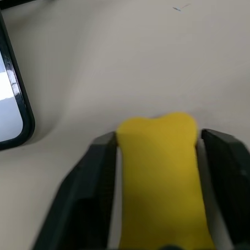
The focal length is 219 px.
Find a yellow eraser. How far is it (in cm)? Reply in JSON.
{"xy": [159, 174], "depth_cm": 8.8}
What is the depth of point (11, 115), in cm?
10.8
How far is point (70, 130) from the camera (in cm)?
11.9
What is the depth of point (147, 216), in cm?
8.1
